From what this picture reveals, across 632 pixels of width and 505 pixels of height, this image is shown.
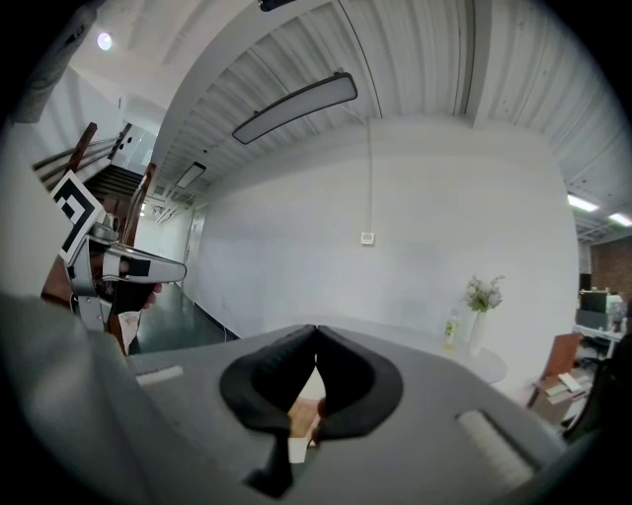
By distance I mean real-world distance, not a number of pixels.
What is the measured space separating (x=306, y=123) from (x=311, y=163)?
0.50 meters

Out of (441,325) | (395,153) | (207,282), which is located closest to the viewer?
(441,325)

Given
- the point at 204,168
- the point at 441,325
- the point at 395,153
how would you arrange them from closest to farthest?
the point at 441,325 → the point at 395,153 → the point at 204,168

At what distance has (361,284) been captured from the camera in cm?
102.5

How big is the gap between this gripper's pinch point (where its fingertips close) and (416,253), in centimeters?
101.9

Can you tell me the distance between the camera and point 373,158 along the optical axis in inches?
43.42

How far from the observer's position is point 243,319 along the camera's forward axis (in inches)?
61.76

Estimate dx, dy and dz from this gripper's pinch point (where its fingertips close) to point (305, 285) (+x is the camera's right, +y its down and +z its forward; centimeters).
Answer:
(-8.8, 21.9, 113.3)

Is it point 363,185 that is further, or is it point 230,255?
point 230,255

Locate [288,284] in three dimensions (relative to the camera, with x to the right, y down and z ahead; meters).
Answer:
(-0.254, 0.283, 1.323)

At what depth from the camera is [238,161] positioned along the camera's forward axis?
6.618 feet

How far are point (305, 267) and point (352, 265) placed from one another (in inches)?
15.74

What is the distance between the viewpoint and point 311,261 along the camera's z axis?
4.080ft

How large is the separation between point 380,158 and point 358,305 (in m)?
1.20

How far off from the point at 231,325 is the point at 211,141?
2.52m

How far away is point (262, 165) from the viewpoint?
183.5cm

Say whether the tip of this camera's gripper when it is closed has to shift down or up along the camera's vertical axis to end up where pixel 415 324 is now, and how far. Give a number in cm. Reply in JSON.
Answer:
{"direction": "down", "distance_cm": 41.2}

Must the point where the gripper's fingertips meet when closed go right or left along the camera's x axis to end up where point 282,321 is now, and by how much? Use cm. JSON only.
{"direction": "left", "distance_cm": 30.8}

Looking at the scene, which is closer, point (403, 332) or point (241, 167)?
point (403, 332)

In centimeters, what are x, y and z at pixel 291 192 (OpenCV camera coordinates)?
(-25.9, -62.8, 147.0)

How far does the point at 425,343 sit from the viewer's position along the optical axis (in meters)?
0.76

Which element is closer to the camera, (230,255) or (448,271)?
(448,271)

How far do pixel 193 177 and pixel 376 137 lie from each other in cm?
266.2

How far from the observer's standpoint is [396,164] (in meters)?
1.01

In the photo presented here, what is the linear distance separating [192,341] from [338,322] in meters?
1.74

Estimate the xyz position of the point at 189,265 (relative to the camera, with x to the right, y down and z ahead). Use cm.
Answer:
(-280.3, 27.3, 269.0)

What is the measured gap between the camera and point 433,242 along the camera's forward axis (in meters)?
0.84
